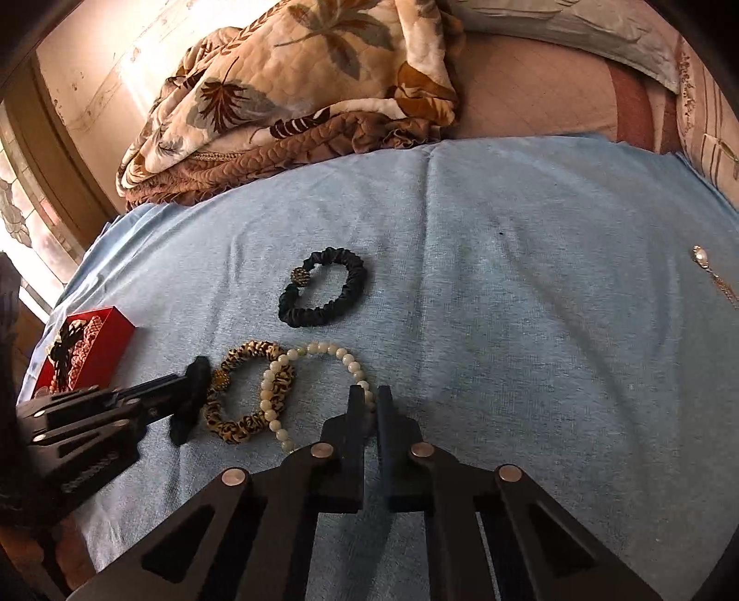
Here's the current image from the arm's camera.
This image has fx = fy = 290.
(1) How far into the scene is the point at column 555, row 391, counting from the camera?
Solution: 4 in
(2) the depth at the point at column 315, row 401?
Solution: 5 in
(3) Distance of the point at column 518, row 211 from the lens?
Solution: 7 in
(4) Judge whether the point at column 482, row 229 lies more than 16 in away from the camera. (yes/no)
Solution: no
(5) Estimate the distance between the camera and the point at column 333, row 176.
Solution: 11 in
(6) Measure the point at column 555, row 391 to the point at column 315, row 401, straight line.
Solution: 4 in
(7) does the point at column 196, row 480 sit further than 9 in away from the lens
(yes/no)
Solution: no
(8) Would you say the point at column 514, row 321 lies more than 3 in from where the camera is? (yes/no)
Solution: yes
